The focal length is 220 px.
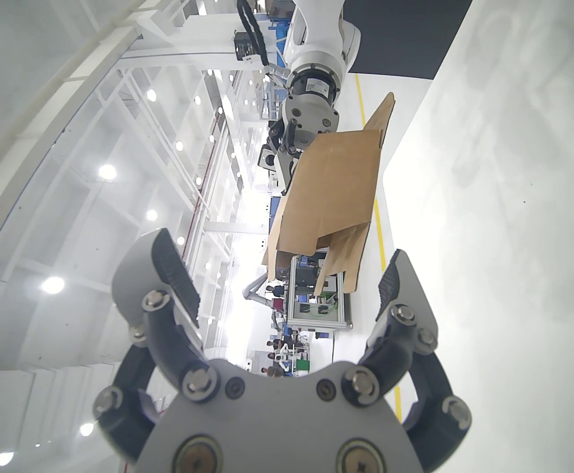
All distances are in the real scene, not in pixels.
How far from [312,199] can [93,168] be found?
5.465 m

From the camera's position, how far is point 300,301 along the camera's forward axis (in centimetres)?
349.8

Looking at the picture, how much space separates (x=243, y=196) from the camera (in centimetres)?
763.4

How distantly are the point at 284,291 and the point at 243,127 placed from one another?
593.1 centimetres

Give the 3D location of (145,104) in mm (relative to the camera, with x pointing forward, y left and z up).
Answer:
(4940, 3250, 3259)

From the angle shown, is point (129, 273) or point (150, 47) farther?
point (150, 47)

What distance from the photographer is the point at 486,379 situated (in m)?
0.277

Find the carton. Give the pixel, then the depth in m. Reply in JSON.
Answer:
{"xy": [335, 187], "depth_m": 0.196}

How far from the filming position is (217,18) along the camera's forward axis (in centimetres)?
474.4

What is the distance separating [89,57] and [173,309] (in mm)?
6056

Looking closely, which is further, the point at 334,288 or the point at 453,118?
the point at 334,288

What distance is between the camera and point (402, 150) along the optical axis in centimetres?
55.9

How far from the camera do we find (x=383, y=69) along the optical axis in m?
0.881

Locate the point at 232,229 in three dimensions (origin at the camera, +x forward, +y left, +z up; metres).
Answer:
(7.086, 1.580, 0.324)

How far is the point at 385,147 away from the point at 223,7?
6.142 metres

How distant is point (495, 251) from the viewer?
0.282 meters

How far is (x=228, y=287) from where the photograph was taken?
720.2 centimetres
